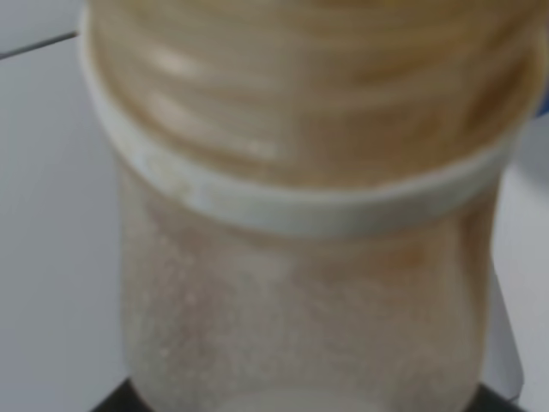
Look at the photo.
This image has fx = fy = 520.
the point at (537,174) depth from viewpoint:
31 centimeters
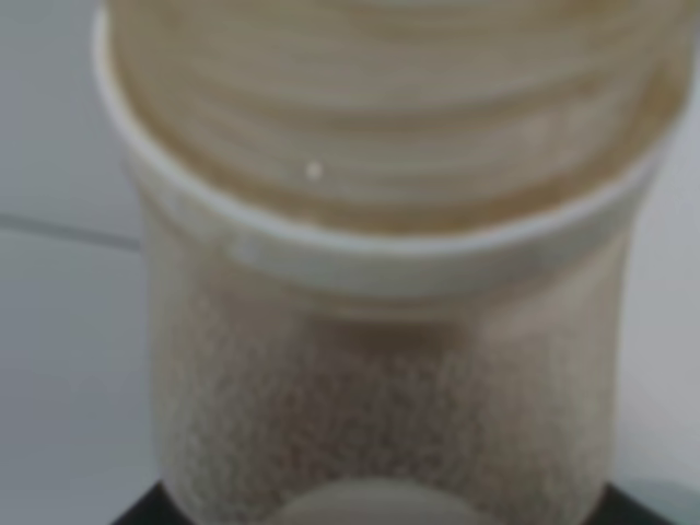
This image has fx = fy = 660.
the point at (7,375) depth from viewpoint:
43 centimeters
